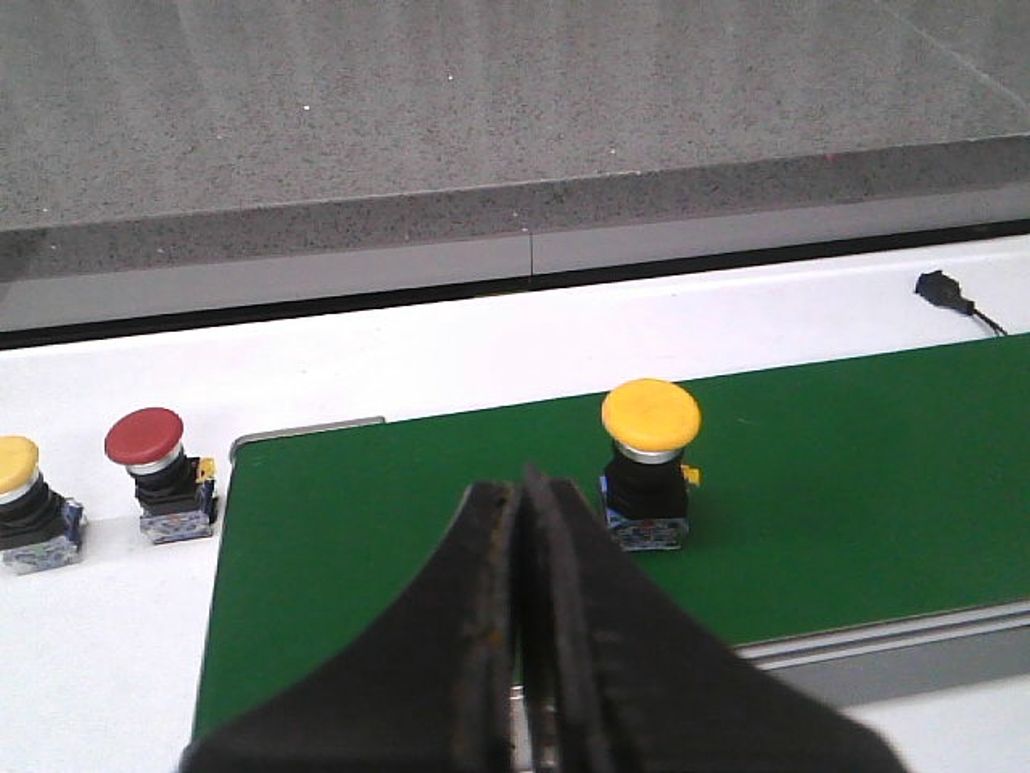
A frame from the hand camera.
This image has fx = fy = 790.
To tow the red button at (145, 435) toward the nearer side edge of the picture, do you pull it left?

Yes.

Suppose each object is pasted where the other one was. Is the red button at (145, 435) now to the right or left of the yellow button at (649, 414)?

Right.

